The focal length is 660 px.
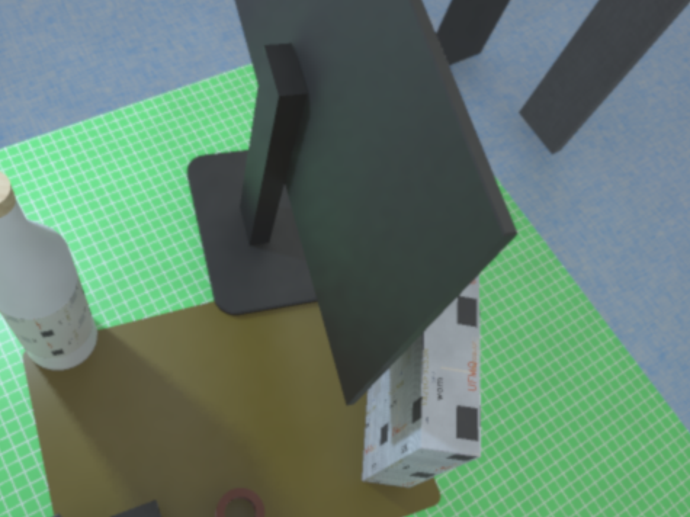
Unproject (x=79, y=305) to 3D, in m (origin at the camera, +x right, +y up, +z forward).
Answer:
(-0.248, -0.044, 0.600)

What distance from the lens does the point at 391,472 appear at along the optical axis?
25.36 inches

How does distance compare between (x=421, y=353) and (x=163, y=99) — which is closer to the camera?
(x=421, y=353)

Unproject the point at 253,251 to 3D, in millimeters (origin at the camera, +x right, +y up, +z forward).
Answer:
(-109, 8, 785)

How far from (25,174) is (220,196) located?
0.766ft

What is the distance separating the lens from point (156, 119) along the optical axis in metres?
0.85

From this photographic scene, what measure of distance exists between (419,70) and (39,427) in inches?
20.91

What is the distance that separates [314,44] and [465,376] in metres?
0.30

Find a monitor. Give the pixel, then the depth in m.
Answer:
[346, 159], 0.498 m

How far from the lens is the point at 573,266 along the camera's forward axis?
1.82 meters

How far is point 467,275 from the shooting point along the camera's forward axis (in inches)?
13.74

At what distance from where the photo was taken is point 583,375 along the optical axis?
0.82m

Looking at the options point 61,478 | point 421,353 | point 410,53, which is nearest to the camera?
point 410,53

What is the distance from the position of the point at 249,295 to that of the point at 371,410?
191mm

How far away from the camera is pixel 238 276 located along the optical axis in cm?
76.7

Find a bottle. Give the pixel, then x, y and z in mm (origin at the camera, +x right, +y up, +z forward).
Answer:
[29,276], at (-250, -14, 509)

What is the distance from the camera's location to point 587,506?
74.9 cm

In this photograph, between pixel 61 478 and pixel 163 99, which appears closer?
pixel 61 478

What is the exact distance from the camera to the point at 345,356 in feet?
1.89
